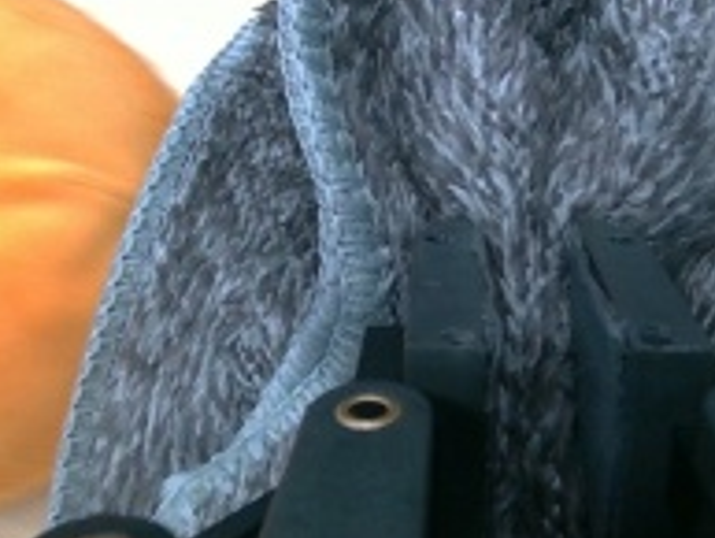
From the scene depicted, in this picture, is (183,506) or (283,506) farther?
(183,506)

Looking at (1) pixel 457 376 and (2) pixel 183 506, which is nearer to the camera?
(1) pixel 457 376

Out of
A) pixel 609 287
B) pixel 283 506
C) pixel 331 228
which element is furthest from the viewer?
pixel 331 228

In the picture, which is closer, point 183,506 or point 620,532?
point 620,532

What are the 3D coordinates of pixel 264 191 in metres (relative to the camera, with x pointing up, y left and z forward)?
(0.011, 0.013, 0.120)

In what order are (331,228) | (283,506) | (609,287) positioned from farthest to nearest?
(331,228) → (609,287) → (283,506)

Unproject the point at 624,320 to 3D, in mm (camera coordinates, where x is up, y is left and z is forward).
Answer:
(-5, -26, 76)

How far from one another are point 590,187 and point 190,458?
0.06m

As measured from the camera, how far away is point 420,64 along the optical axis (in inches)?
3.92

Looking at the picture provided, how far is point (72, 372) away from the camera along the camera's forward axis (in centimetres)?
17.8

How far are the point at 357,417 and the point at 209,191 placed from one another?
5.6 centimetres

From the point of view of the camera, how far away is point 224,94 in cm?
11.9

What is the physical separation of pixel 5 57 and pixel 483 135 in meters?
0.13

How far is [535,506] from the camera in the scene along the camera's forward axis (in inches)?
3.30

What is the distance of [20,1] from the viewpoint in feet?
0.63

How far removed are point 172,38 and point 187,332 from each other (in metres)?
0.22

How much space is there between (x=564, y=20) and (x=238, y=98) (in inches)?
1.90

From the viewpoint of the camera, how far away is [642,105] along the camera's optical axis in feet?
0.33

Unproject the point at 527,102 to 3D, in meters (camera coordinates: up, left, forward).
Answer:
(0.021, -0.022, 0.100)

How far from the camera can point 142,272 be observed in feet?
0.37

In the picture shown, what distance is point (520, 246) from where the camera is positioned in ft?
0.31

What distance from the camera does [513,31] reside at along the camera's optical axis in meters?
0.10
